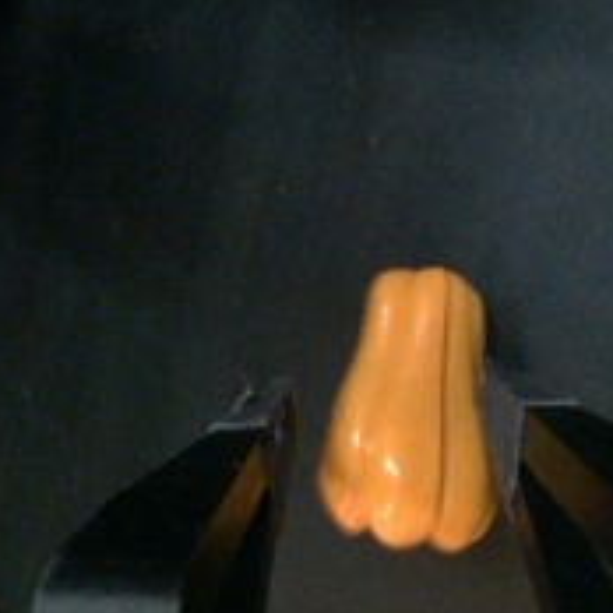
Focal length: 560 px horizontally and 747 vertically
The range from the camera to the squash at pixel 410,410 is 13.4 cm.
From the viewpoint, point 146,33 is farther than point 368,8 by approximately 6.6 cm.
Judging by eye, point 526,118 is 15.0 cm from the camera.
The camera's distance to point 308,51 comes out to 19.6 cm.
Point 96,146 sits 26.6 cm from the camera.
